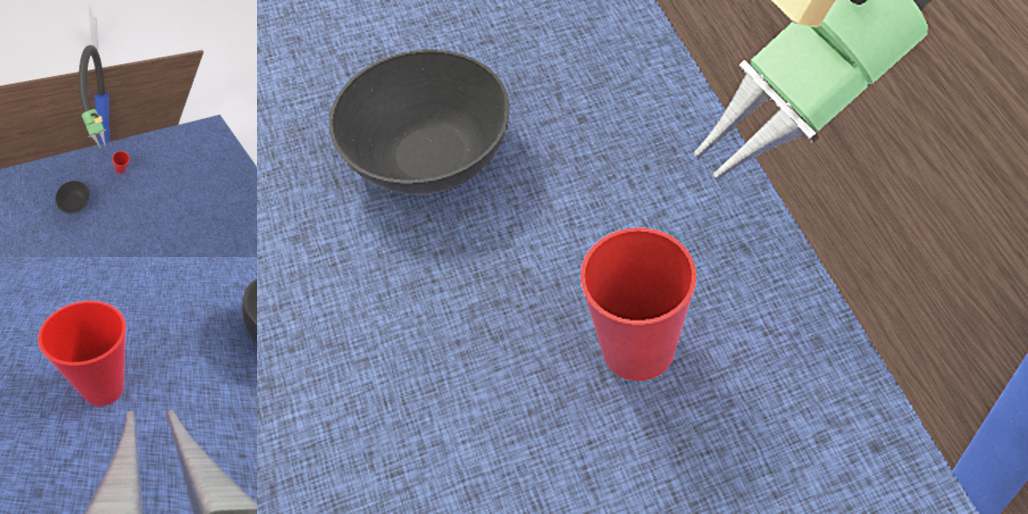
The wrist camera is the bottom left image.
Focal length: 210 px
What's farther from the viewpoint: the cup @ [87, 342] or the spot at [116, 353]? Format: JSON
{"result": "cup @ [87, 342]"}
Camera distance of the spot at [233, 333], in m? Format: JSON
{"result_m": 0.308}
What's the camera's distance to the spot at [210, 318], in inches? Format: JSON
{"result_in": 12.9}
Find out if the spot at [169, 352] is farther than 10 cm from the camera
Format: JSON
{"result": true}
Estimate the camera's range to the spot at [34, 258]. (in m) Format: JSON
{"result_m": 0.463}
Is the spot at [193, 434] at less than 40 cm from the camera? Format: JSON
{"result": true}
